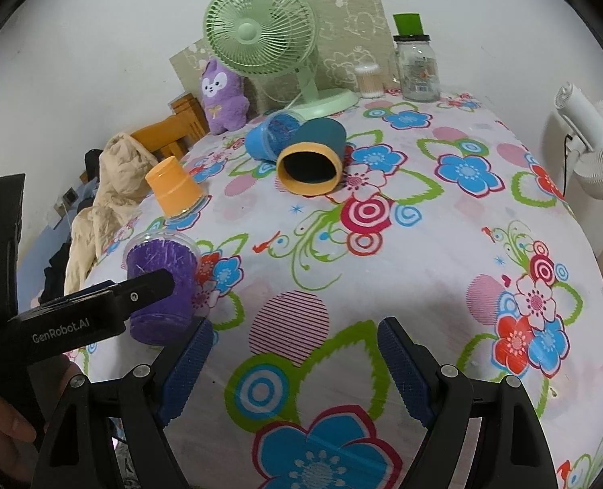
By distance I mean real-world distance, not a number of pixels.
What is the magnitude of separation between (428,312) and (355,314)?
0.161ft

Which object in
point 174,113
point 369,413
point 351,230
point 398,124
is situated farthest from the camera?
point 174,113

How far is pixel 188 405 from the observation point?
0.14 metres

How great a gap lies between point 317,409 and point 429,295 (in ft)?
0.34

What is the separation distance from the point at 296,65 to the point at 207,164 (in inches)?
10.23

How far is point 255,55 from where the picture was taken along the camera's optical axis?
0.33m

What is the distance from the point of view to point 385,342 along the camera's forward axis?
0.332 ft

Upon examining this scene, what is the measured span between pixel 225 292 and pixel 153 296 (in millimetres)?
82

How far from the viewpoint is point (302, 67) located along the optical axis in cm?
41.3

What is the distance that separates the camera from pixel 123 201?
70.8cm

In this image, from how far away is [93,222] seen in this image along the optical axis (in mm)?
494

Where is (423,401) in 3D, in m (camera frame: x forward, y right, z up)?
(0.061, 0.040, -0.050)

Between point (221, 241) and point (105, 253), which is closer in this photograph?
point (221, 241)

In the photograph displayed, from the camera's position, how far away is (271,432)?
116 mm

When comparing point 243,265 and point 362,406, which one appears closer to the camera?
point 362,406

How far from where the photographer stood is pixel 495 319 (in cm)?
11.7

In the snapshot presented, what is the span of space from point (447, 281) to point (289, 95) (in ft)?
2.01

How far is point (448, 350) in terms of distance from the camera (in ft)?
0.39

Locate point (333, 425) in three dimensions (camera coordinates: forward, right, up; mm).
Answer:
(111, 19, -101)

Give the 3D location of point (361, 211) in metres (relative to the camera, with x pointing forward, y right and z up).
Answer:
(0.222, 0.055, 0.031)

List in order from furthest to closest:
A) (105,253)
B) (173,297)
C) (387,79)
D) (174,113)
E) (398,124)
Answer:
(174,113), (387,79), (105,253), (398,124), (173,297)

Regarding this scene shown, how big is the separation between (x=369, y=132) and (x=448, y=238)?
22.8 centimetres

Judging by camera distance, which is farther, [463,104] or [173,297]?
[463,104]
